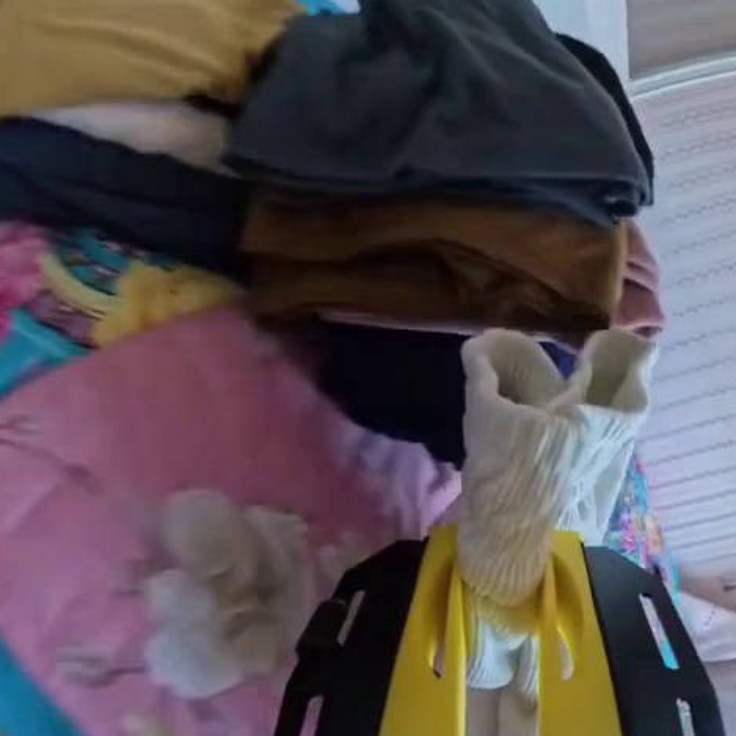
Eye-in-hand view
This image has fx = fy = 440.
Q: How far away from the viewer does the spot at <457, 297> sit, in m?
A: 0.286
Q: Distance from the spot at <517, 192> to the spot at <333, 295>, in m?
A: 0.131
Q: Ranking the spot at <333, 295> and the spot at <170, 581> by distance from the camera, which comes out farther?
A: spot at <333, 295>
